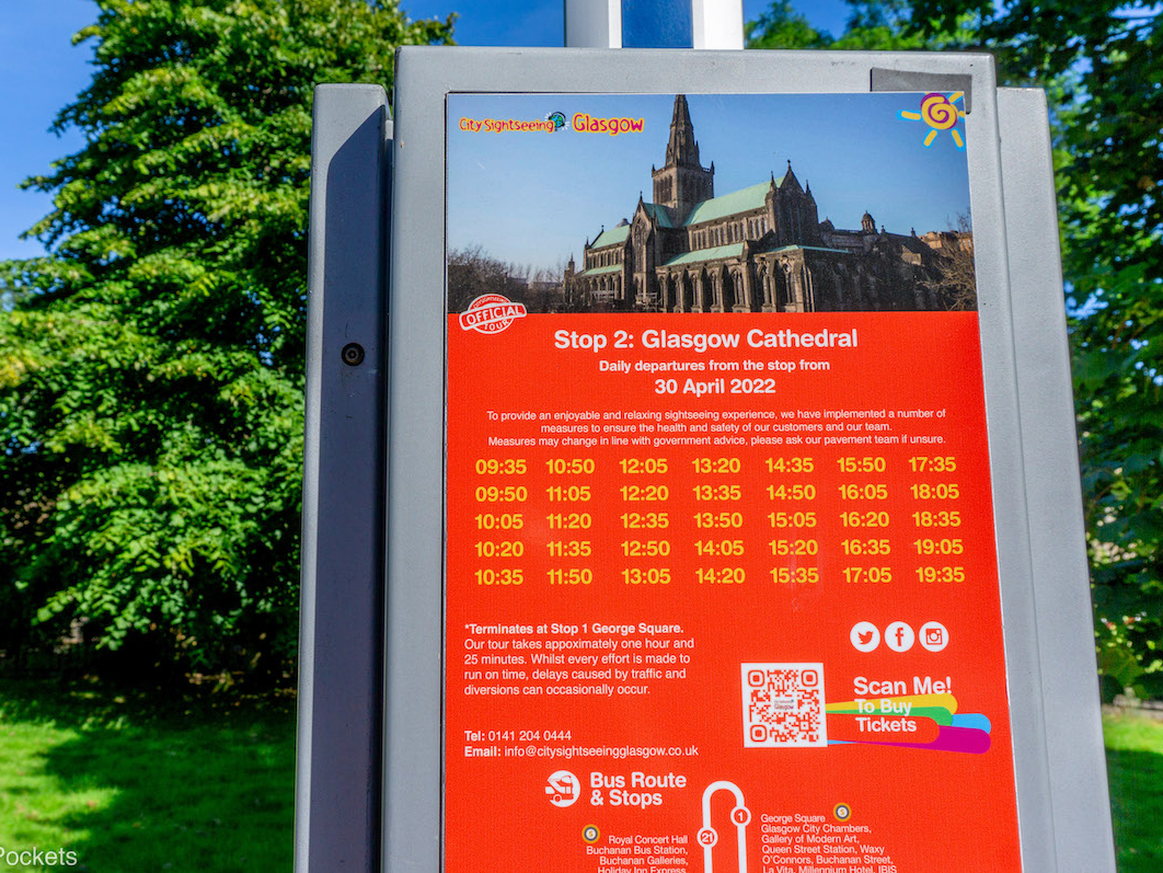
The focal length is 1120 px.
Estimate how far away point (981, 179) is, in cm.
87.9
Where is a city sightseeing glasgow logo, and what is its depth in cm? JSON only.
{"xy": [552, 124], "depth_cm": 88.7}
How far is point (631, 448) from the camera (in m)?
0.842
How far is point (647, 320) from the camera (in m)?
0.854
